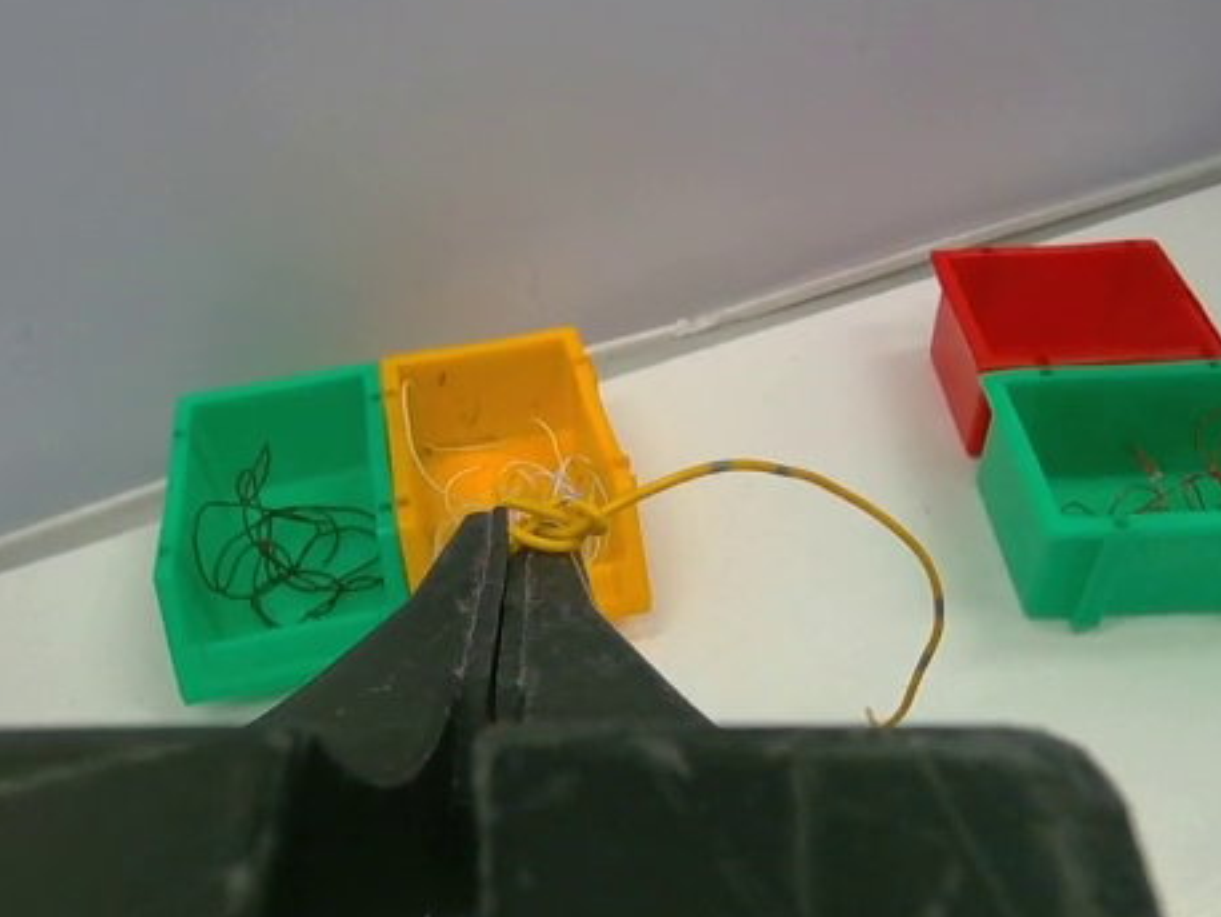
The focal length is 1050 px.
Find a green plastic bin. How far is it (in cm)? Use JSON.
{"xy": [1091, 441], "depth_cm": 58.5}
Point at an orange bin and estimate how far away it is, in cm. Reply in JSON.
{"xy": [491, 419], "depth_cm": 65.4}
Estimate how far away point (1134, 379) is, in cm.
55.8
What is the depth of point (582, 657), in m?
0.09
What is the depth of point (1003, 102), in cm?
75.1
